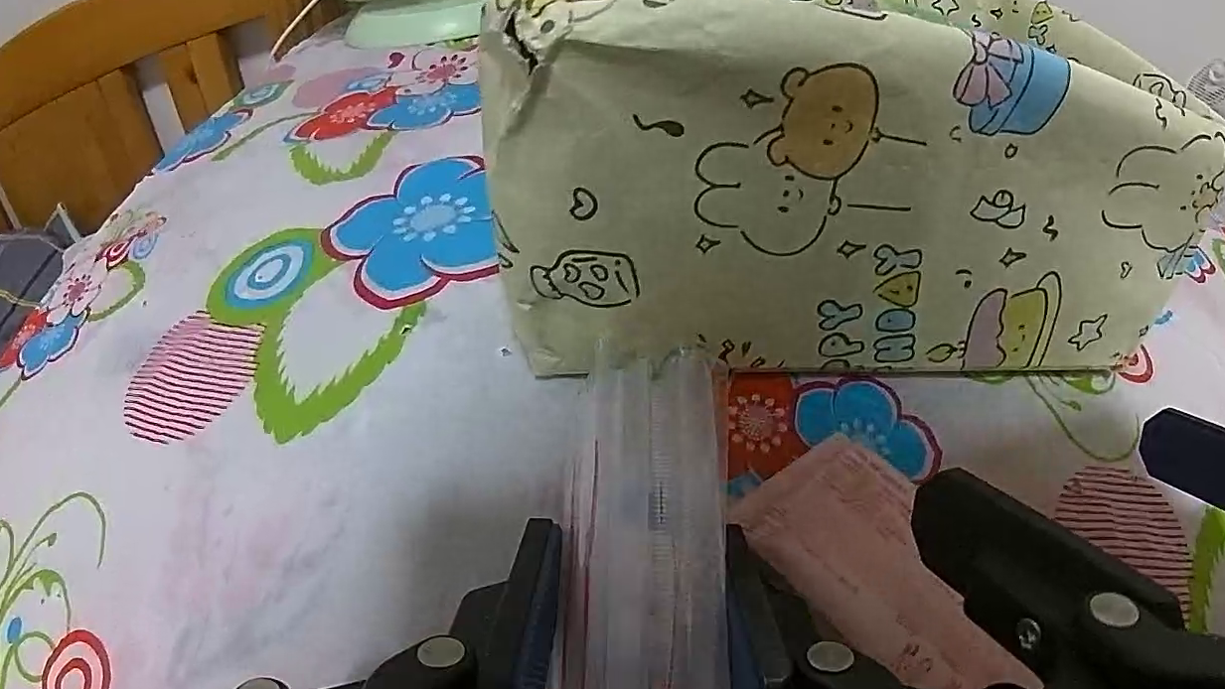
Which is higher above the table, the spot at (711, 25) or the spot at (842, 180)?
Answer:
the spot at (711, 25)
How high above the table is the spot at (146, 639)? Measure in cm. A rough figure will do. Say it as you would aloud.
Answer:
zero centimetres
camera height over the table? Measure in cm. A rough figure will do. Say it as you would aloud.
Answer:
twelve centimetres
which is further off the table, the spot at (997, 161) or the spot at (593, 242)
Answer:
the spot at (997, 161)
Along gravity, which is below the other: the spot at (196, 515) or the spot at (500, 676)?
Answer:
the spot at (196, 515)
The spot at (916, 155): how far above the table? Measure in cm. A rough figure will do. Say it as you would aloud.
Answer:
seven centimetres
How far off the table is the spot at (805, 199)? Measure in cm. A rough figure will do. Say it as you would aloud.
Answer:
six centimetres
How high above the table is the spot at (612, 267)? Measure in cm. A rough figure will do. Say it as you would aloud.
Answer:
four centimetres
